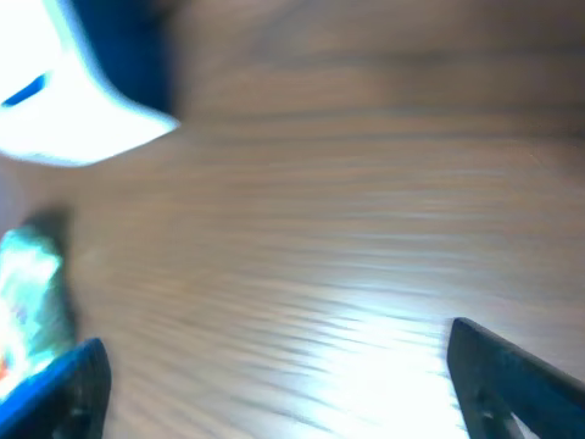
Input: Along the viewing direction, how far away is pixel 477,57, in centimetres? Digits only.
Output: 15.3
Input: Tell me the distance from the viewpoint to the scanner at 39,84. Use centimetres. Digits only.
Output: 17.4
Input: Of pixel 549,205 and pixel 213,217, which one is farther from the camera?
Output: pixel 213,217
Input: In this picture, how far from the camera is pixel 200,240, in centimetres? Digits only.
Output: 23.1
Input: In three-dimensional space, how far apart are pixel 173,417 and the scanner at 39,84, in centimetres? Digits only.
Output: 21.7
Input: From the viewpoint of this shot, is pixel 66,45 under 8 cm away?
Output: No
